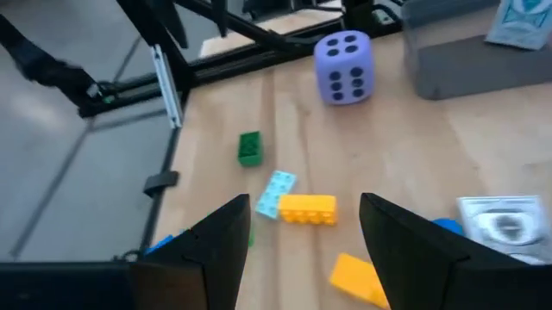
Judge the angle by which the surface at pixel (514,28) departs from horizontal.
about 77°

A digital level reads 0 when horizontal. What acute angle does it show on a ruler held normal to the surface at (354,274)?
about 89°

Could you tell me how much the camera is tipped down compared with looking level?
about 49°

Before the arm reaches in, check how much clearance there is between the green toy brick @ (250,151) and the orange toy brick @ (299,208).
about 86mm

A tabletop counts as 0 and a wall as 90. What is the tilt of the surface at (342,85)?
about 88°

